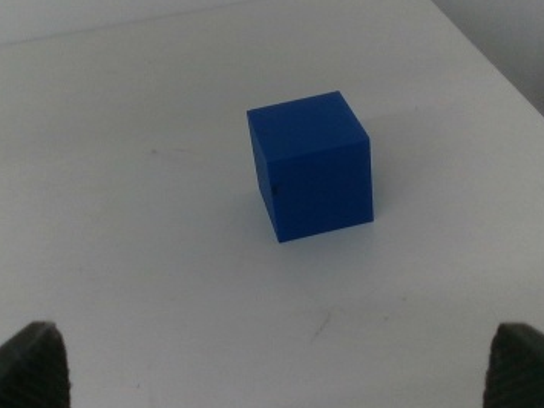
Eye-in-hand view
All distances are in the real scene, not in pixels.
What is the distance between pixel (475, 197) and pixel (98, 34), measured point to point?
0.385 metres or so.
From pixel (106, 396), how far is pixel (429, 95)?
Roughly 0.278 metres.
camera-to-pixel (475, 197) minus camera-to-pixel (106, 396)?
Around 0.075 metres deeper.
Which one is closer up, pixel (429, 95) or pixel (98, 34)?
Closer: pixel (429, 95)
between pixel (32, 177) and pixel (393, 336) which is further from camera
The farther one is pixel (32, 177).
